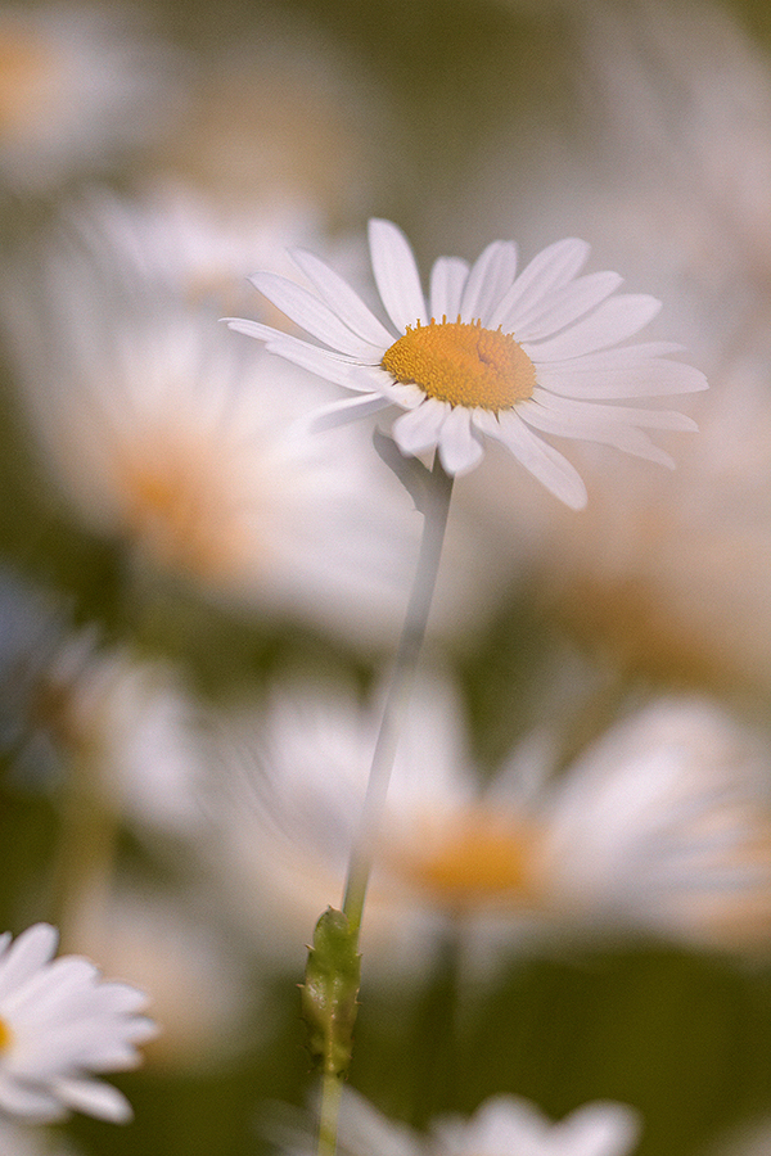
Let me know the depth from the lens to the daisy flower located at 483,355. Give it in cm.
20 cm
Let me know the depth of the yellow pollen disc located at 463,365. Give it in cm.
19 cm
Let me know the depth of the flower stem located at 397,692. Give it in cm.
18 cm
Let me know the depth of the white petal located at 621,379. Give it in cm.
19 cm
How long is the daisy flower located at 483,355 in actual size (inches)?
2 in
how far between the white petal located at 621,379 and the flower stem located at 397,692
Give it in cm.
4 cm
